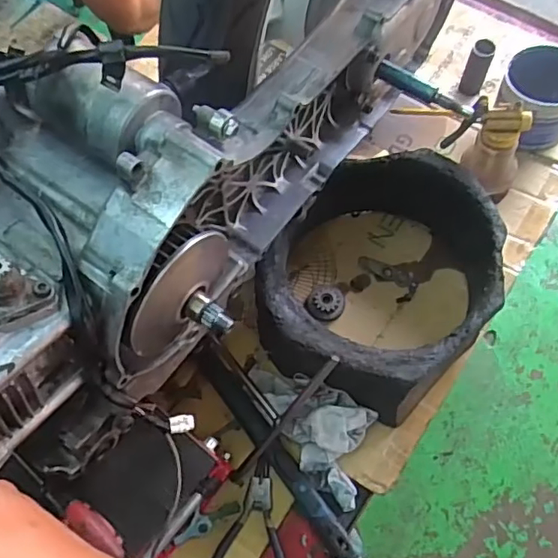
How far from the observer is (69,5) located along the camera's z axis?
6.360 ft

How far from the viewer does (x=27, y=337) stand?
0.337 meters

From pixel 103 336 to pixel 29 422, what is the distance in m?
0.081

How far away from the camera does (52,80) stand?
0.362 meters

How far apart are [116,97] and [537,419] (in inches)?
49.10

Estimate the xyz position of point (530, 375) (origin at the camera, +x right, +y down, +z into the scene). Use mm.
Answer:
(586, 225, 1338)

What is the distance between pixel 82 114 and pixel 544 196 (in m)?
0.619

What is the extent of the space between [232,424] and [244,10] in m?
0.424

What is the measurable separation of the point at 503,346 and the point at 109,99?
48.96 inches

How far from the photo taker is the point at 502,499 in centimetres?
123.2

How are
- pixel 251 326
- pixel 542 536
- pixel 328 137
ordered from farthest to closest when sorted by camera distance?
pixel 542 536
pixel 251 326
pixel 328 137

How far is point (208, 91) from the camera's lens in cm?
40.3

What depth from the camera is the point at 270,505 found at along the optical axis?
1.996ft

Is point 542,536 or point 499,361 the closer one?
point 542,536

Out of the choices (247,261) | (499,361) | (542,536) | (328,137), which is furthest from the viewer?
(499,361)

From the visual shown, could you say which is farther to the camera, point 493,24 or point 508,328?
point 508,328

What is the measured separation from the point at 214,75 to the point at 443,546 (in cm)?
113.4

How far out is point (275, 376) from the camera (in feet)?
2.177

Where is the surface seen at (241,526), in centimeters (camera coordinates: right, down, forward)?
(-3.9, 26.0, 60.5)

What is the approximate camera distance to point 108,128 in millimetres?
350

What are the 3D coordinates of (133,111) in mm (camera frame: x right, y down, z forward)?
(-89, -102, 350)

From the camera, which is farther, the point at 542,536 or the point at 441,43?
the point at 542,536

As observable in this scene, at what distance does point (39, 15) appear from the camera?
1.908m
